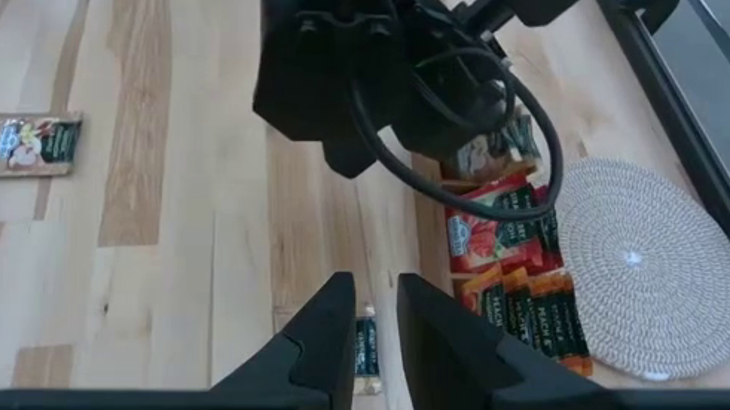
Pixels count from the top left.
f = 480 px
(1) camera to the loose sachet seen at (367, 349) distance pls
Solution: 13.8 in.
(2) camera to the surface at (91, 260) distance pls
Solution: 13.8 in.
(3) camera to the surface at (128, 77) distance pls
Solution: 17.3 in.
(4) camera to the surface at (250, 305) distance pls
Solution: 14.0 in.
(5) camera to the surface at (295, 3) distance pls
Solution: 7.4 in.
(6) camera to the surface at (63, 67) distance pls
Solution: 17.0 in.
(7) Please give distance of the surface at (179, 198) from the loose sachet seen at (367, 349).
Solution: 7.7 in.
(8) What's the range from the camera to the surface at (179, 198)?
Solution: 15.3 in.
